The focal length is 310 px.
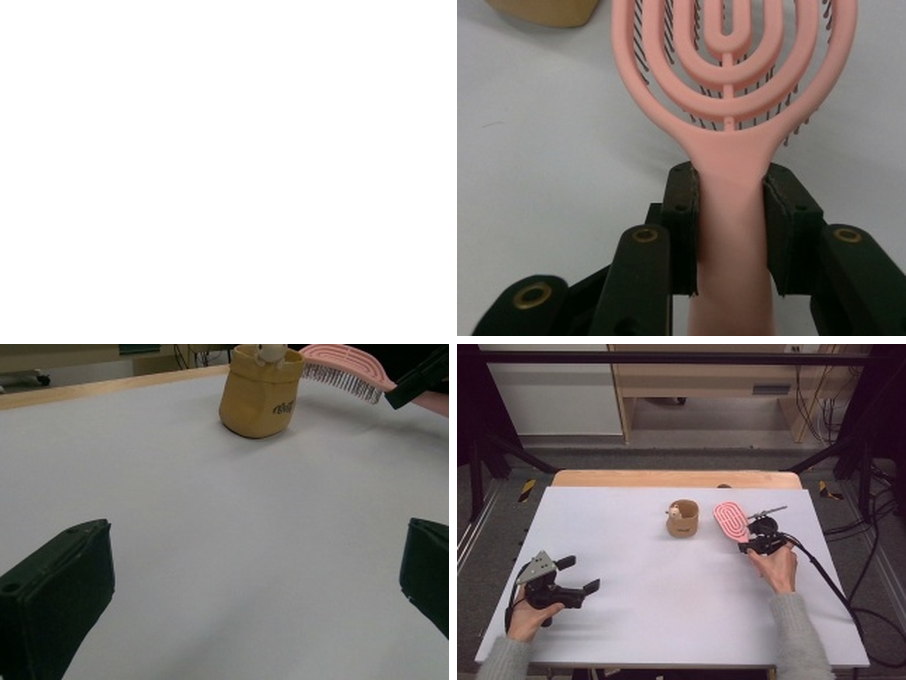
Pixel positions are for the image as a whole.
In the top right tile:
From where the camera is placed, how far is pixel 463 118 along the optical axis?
17.3 cm

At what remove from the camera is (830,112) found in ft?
0.47

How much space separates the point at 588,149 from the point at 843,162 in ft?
0.41

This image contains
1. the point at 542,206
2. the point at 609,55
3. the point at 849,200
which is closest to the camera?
the point at 849,200

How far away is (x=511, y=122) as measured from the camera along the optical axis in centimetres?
16.8

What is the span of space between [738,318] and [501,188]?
0.14 m

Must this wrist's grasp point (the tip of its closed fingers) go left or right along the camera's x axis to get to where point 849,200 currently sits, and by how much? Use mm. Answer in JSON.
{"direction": "right", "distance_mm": 59}

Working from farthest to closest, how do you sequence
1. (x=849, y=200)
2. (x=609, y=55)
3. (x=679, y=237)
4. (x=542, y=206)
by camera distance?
(x=609, y=55) → (x=542, y=206) → (x=849, y=200) → (x=679, y=237)

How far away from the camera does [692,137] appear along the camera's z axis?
7.7 centimetres

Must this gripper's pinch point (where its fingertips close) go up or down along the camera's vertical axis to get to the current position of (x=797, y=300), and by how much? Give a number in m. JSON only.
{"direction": "down", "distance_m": 0.045}

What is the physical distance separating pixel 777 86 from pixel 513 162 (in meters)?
0.14

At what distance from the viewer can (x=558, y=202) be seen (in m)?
0.15

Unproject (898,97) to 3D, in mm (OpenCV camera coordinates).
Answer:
(106, -35, 142)

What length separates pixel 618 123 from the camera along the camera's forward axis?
15.9cm

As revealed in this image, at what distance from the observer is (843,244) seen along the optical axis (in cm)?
6.3

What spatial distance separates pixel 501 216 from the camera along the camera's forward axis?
0.502 feet

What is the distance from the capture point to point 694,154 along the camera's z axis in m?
0.08

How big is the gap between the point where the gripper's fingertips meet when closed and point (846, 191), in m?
0.06

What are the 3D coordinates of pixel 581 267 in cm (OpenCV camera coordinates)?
(-4.5, 4.5, 14.0)

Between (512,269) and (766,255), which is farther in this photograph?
(512,269)

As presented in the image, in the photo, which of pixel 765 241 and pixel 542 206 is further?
pixel 542 206

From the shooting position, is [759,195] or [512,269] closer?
[759,195]

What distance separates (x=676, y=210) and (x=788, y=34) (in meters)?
0.14

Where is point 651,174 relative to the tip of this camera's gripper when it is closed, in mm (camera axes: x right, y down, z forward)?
(-30, -3, 37)

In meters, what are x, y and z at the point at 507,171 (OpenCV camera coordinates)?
(-0.088, 0.002, 0.160)

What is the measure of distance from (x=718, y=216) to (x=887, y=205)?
0.315 ft

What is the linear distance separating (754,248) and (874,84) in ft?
0.40
